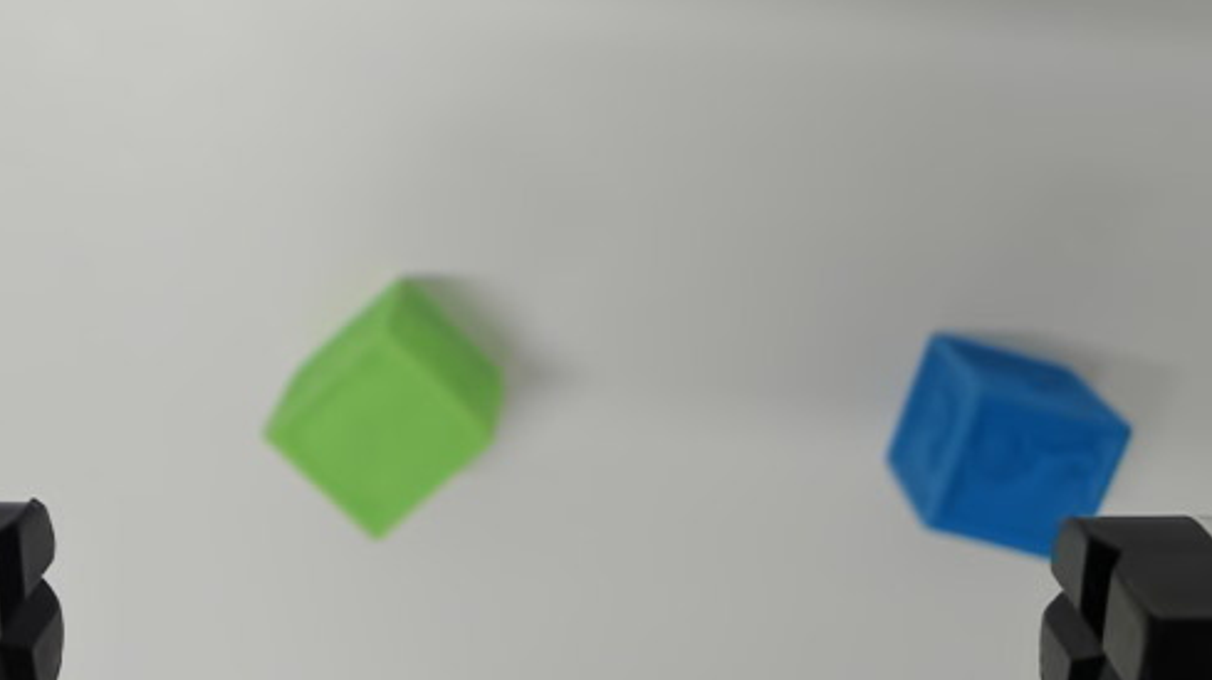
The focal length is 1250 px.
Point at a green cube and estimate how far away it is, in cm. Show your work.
Location: (387, 404)
Edge pixels: (311, 481), (470, 336)
Apparent size = √((470 - 311)² + (481 - 336)²) = 215 px
Physical size ≈ 7.6 cm
Depth = focal length · physical size / apparent size = 1250 · 7.6 / 215 = 44.2 cm
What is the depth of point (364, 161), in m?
0.44
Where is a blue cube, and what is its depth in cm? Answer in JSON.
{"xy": [1002, 441], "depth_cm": 41.5}
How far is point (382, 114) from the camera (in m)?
0.44
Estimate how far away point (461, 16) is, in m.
0.43
